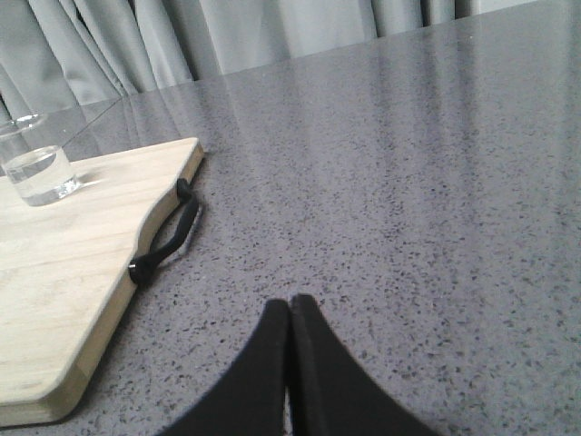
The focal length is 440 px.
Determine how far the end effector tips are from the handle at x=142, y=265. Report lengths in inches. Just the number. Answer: 6.1
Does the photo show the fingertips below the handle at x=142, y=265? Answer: yes
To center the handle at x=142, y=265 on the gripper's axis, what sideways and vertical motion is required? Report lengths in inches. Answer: 3.3 left, 1.8 down
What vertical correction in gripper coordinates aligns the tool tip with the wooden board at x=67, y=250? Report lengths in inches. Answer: 2.0 down
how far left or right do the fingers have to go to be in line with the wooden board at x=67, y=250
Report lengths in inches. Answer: 5.4 left
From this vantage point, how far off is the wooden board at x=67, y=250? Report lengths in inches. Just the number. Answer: 10.9
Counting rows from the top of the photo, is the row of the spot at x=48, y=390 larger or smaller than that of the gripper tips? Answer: larger
